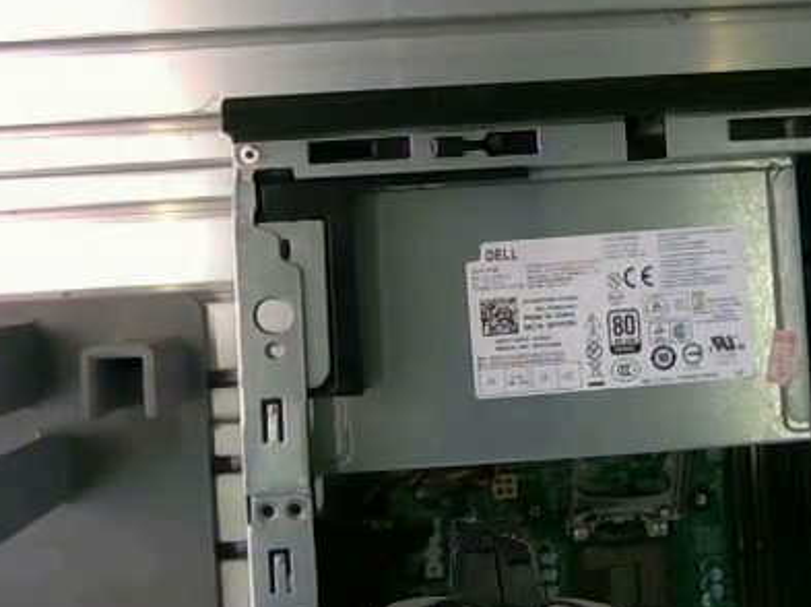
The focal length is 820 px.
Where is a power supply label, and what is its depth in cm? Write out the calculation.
Pixel: (603, 310)
Edge pixels: (471, 322), (747, 300)
Size in pixels = sqrt((747 - 471)^2 + (322 - 300)^2) = 277 px
Physical size ≈ 7.6 cm
Depth = focal length * physical size / size in pixels = 820 * 7.6 / 277 = 22.5 cm
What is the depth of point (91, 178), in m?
0.38
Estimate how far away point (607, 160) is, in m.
0.21
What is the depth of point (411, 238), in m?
0.22
